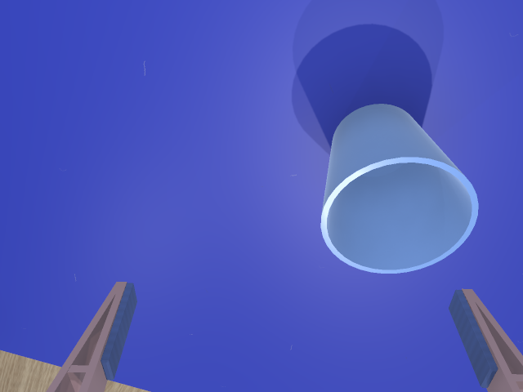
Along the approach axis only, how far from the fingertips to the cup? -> 14.2 centimetres
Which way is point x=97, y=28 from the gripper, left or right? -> left
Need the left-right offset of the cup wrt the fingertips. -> right 7.1 centimetres
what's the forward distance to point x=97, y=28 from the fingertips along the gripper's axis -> 16.9 centimetres
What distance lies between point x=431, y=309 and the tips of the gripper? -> 29.8 centimetres
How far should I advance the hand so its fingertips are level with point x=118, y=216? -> 17.5 centimetres
